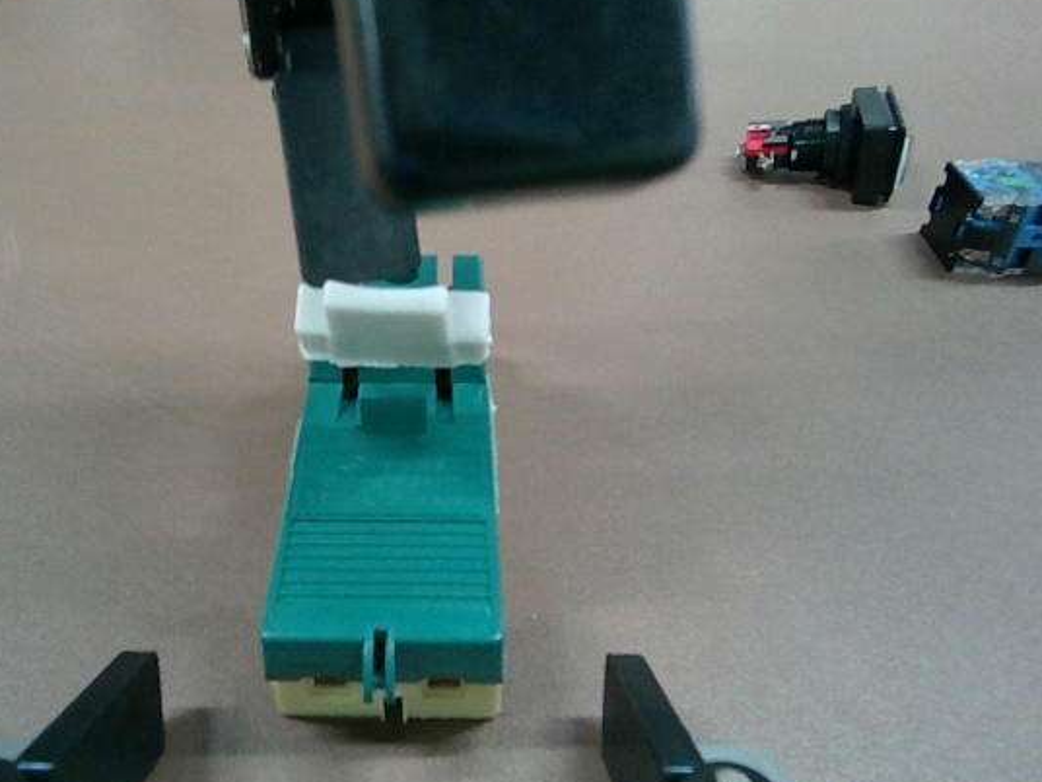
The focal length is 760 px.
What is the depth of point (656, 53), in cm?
8.2
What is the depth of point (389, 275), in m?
0.17
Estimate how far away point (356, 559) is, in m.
0.14
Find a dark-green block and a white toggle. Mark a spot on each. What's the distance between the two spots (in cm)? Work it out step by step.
Dark-green block: pixel (383, 524), depth ≈ 15.0 cm
White toggle: pixel (389, 321), depth ≈ 16.2 cm
Offset across the image ≈ 4.2 cm
Depth offset = 16.2 - 15.0 = 1.2 cm
Straight-line distance = sqrt(offset across the image^2 + depth offset^2) = sqrt(4.2^2 + 1.2^2) = 4.4 cm
